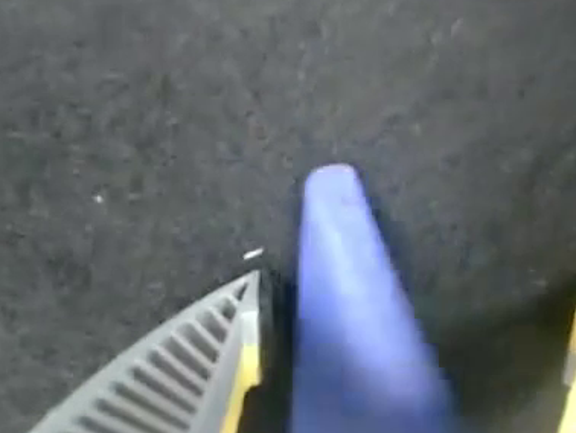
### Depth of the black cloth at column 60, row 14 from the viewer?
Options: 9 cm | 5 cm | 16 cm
9 cm

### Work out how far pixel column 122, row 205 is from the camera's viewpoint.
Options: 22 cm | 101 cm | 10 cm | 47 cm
10 cm

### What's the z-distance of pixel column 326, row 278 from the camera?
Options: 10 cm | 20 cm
10 cm

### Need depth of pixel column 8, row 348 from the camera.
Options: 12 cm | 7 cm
12 cm

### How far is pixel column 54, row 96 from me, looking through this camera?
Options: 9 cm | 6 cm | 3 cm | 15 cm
9 cm

